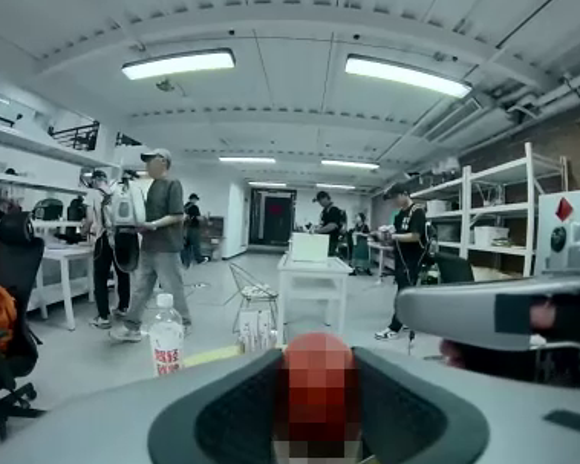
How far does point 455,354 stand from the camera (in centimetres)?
11.7

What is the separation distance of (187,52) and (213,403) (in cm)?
247.4

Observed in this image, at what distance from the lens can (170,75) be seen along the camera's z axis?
2446mm

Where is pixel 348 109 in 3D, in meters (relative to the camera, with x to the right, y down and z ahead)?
(0.815, -1.804, 3.085)

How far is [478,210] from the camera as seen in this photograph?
2.131 metres

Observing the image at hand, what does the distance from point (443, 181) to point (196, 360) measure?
394.8 centimetres

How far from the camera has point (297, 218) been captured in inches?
205.38

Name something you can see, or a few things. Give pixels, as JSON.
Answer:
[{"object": "red cap", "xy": [322, 386]}]

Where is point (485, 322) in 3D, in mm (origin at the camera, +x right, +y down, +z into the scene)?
(88, 41, 79)

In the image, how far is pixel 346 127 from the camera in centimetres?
332.5

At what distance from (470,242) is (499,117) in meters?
1.602

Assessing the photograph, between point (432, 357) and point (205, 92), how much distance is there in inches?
159.97

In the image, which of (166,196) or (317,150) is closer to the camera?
(166,196)

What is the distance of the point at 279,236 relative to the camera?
5.330 meters

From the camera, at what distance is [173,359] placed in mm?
390

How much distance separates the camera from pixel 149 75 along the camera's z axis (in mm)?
1904

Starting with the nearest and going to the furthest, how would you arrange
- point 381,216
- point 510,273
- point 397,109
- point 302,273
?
point 302,273
point 510,273
point 397,109
point 381,216

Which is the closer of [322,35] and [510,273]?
[322,35]
